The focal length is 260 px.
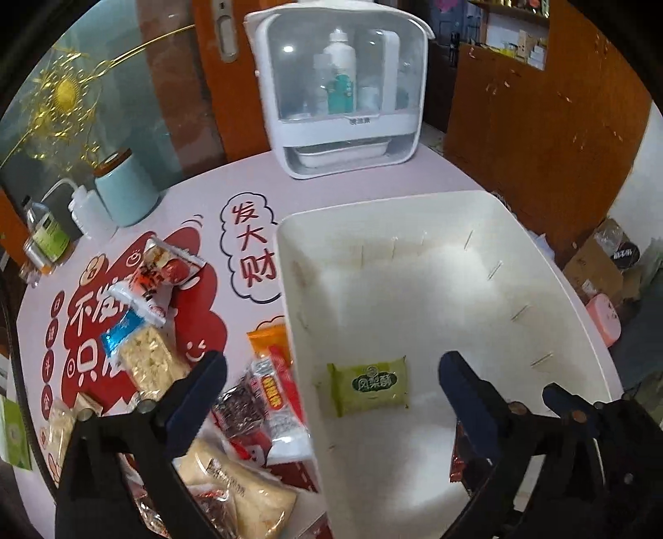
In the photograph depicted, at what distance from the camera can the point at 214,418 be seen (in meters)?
0.18

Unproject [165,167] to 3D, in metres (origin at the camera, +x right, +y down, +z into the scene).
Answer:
(-0.372, -0.257, 0.447)

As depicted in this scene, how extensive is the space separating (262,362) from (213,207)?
0.29 metres

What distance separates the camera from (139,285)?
0.23 m

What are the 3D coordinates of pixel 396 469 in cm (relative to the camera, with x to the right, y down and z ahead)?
(5.7, 16.1, 16.9)

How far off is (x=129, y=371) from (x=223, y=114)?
0.48 m

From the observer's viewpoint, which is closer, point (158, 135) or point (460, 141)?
point (158, 135)

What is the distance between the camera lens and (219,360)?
9.9 cm

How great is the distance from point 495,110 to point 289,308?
1.89 m

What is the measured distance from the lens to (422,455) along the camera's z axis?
173 millimetres

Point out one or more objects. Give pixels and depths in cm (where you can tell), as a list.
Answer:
- teal canister (124, 191): 32.3 cm
- green snack pack (367, 385): 20.0 cm
- white bin (414, 216): 24.7 cm
- pale rice bar (147, 356): 20.6 cm
- brown wrapper (465, 468)
- squeeze bottle (84, 211)

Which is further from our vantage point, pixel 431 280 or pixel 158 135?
pixel 158 135

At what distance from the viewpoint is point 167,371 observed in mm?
198

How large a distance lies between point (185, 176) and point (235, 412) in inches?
21.00

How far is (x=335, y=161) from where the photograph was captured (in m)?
0.39

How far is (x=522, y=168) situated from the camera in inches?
46.76

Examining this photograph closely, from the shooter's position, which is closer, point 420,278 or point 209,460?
point 209,460

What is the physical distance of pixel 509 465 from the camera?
0.04 meters
